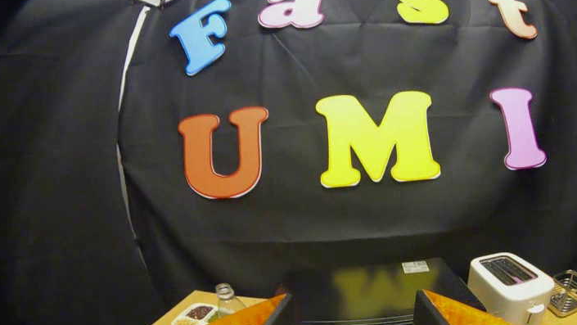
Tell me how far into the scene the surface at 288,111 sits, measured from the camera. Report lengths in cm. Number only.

76.4

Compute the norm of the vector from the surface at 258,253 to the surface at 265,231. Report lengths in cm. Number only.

8.3

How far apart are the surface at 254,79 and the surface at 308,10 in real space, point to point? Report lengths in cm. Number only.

33.9

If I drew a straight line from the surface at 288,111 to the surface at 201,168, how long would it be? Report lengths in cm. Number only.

33.3

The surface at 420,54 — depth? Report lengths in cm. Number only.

68.6

